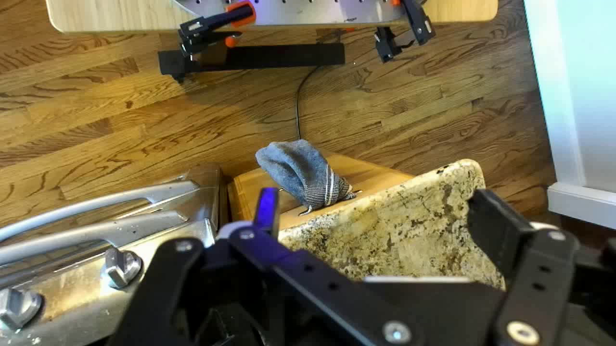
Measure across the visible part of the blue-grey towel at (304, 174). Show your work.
Real span ≈ 10.6 cm
Edge pixels: (287, 191), (323, 157)
Span in the image = √((323 - 287)² + (191 - 157)²) = 50 px
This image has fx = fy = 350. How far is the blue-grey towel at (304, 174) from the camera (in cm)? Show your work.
Distance from the camera = focal length · real span / span in the image = 350 · 10.6 / 50 = 74.2 cm
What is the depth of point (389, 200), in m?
0.550
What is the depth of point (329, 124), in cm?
149.9
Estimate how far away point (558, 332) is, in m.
0.069
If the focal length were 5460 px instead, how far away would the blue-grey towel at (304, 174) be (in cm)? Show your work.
Distance from the camera = focal length · real span / span in the image = 5460 · 10.6 / 50 = 1157.5 cm
